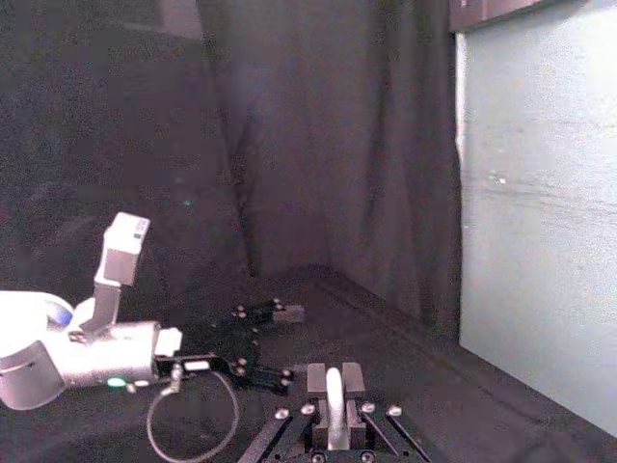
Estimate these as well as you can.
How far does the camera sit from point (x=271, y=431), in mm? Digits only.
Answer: 122
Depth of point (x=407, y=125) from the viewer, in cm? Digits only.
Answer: 82.7
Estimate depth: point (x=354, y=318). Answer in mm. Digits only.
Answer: 641
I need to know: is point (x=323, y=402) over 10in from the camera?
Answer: nope
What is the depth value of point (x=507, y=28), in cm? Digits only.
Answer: 69.3
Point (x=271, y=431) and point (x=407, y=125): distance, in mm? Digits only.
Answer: 798
